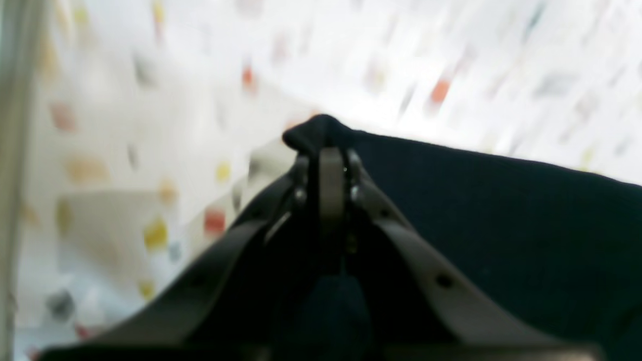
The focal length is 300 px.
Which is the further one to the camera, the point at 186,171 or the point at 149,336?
the point at 186,171

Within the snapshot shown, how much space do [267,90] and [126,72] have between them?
59 millimetres

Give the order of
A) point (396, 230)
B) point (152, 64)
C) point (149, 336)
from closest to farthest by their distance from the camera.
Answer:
point (149, 336) < point (396, 230) < point (152, 64)

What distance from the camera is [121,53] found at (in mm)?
125

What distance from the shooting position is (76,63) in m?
0.12

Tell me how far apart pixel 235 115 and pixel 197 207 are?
0.149ft

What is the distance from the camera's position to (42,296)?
0.12 meters

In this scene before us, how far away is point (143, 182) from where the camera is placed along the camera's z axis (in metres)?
0.13

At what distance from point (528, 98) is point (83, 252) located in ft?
0.73

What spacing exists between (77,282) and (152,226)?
0.127 feet

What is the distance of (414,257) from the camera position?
7.0 centimetres

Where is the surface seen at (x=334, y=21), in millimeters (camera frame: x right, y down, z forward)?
(7, -76, 141)

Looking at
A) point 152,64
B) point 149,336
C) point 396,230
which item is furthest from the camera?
point 152,64

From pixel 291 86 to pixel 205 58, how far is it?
4.0cm

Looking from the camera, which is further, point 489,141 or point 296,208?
point 489,141

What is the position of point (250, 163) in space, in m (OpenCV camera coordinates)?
(-0.032, -0.008, 0.135)

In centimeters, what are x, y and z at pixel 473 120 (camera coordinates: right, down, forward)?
(7.5, -3.0, 14.6)

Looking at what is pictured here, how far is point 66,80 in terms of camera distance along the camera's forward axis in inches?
4.68

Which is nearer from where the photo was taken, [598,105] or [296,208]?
[296,208]

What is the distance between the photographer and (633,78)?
0.15m

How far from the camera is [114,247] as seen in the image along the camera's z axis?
129 millimetres

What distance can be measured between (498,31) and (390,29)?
0.186ft

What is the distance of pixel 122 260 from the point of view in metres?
0.13
